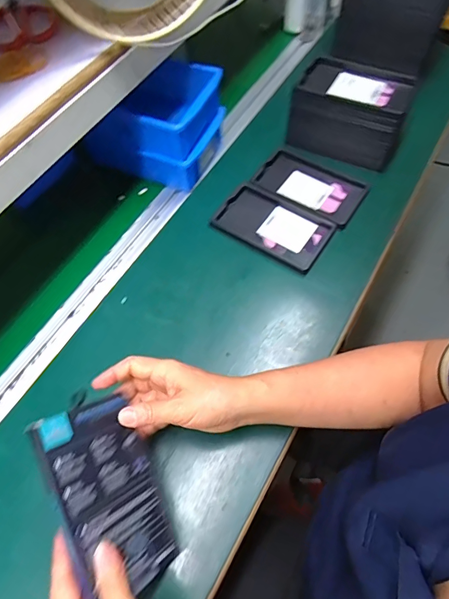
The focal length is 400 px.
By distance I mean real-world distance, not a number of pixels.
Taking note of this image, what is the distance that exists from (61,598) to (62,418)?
5.22 inches

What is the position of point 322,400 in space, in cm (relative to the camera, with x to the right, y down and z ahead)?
(9.7, 10.0, 39.4)

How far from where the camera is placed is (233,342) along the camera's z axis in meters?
0.50

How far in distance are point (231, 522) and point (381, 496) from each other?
0.610ft

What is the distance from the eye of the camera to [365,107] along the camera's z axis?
1.836 feet

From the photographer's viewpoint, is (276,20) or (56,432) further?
(276,20)

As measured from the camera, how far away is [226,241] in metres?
0.58

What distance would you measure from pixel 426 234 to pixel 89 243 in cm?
101.5

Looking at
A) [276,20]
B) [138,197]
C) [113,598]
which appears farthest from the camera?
[276,20]

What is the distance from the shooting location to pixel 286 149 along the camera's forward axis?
2.102 ft

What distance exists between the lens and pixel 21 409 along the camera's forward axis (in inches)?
18.98

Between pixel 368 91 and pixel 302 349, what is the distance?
0.39 m

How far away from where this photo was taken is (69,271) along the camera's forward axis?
68.0 cm

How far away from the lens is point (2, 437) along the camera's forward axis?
46.3 centimetres

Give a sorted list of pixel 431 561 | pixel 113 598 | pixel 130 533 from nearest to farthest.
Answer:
pixel 431 561, pixel 113 598, pixel 130 533

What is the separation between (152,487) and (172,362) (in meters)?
0.12

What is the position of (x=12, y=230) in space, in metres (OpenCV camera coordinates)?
(-0.338, -0.110, 0.636)

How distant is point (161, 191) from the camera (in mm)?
613

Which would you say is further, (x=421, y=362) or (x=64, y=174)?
(x=64, y=174)

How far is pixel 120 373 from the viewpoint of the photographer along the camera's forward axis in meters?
0.39

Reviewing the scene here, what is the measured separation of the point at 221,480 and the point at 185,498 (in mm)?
43

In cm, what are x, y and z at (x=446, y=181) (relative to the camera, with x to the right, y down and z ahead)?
(59.4, -31.5, 108.1)
